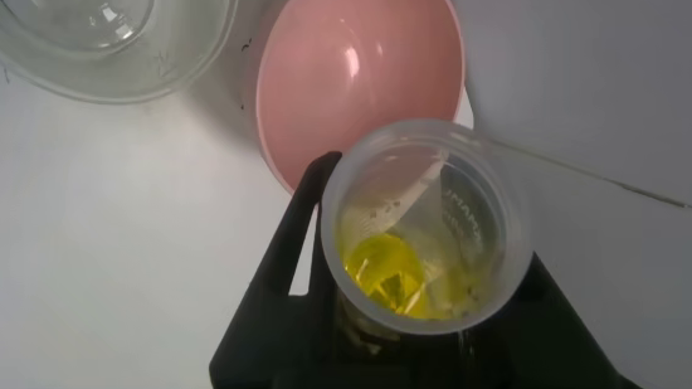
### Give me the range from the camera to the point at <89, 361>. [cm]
27.1 cm

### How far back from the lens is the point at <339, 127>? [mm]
304 mm

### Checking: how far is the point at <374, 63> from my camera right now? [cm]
28.7 cm

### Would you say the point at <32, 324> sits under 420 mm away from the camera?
yes

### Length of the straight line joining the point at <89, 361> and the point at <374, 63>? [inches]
10.9 in

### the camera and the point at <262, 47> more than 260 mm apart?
no

